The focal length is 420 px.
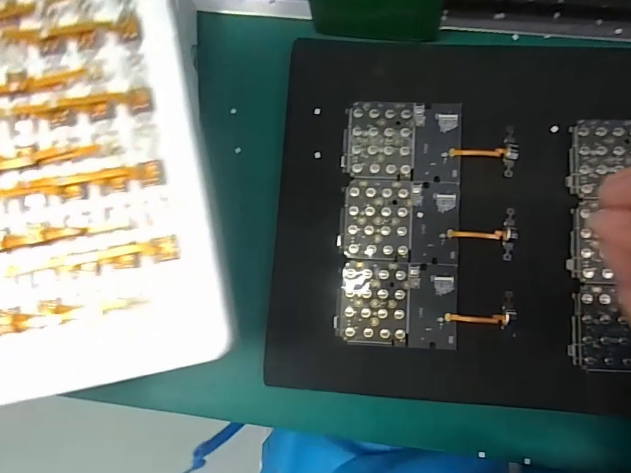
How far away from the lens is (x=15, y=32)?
7.95 inches

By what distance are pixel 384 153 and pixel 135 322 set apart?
0.605ft

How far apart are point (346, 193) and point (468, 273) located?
99mm

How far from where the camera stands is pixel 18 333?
19.0cm

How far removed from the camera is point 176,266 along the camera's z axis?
19.2 centimetres

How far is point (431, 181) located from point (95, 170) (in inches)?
7.71

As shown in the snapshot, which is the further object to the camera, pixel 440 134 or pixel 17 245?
pixel 440 134

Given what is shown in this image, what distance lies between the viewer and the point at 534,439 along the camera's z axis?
26.7cm

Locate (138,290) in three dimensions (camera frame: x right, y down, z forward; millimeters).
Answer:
(-77, 24, 192)

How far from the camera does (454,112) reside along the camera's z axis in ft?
0.913

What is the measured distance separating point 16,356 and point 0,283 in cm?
3.3

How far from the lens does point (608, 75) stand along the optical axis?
0.560 metres

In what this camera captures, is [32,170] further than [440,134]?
No

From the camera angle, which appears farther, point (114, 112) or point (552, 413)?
point (552, 413)

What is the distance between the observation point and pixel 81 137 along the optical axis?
198 mm

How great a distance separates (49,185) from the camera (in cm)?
19.6

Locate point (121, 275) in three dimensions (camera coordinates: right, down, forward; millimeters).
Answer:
(-85, 17, 193)

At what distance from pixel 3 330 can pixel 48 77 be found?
113 millimetres

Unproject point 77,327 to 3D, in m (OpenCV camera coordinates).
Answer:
(-0.101, 0.039, 0.188)

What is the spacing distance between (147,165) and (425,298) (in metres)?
0.183

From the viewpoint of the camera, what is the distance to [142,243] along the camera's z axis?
19.3 centimetres
